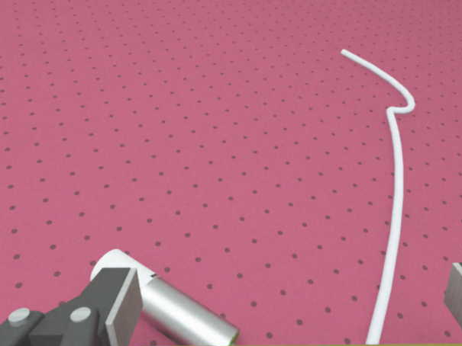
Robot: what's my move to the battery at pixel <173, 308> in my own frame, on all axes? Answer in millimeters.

43 mm to the left, 31 mm down, 23 mm forward.

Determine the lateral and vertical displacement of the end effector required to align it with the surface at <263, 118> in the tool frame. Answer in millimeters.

3 mm to the left, 8 mm up.

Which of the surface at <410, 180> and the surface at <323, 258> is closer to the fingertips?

The surface at <323, 258>.

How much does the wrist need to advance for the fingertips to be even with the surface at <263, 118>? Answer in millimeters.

175 mm.

